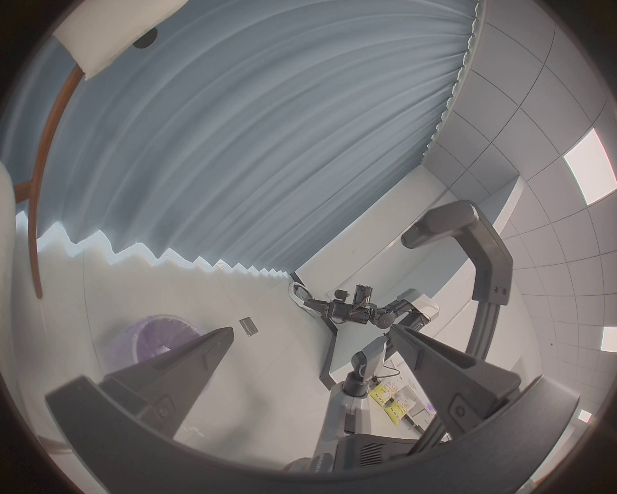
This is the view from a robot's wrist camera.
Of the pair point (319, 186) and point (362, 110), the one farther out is point (319, 186).
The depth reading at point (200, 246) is 0.807 meters.
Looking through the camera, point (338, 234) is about 2.369 meters away.
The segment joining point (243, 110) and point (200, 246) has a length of 0.687 meters.
